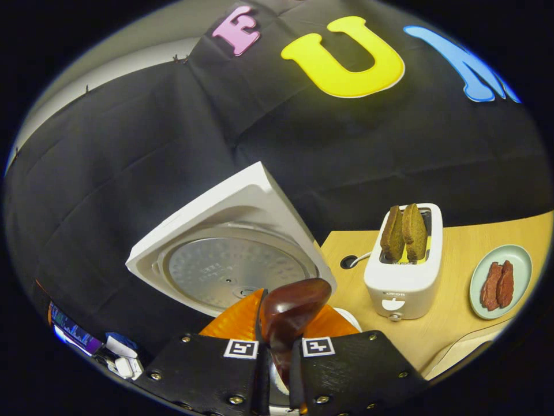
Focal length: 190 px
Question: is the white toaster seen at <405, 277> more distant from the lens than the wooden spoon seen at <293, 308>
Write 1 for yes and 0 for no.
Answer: 1

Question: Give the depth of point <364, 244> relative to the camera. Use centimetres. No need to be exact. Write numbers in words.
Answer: forty-eight centimetres

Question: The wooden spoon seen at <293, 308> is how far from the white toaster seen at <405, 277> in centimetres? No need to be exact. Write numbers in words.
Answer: twenty-two centimetres

